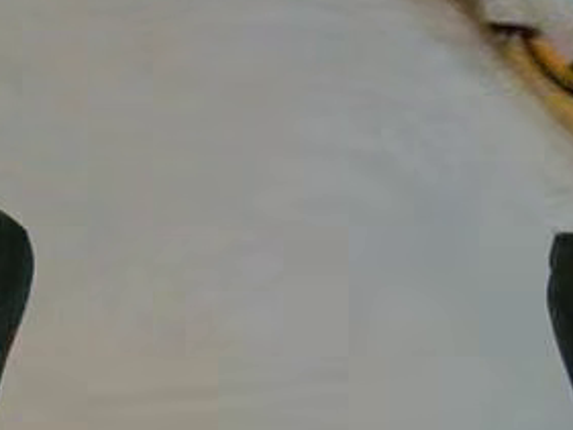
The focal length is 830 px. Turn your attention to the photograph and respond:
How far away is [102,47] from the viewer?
0.46 metres

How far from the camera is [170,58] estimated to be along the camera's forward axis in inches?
17.75

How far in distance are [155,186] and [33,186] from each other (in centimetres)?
5.7

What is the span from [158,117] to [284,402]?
177 mm

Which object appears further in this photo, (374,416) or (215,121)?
(215,121)

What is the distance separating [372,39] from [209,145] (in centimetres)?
12.7

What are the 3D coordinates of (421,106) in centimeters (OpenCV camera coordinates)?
(6.7, -5.4, 41.8)

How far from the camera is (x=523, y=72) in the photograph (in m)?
0.43

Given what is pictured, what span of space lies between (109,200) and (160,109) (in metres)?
0.07

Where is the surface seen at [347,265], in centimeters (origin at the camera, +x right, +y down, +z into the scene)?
(2.5, 2.1, 33.9)

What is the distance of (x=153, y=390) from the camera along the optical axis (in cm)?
29.3

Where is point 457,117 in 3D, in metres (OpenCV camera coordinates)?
(0.084, -0.048, 0.412)

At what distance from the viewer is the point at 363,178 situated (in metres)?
0.38

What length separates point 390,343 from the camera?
1.021 feet

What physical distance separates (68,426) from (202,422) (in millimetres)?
46

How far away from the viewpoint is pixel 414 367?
0.30 meters

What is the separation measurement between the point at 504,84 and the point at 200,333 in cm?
21.7

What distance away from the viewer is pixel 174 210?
361mm

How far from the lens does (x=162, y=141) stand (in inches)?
15.59

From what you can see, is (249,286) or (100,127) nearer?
(249,286)
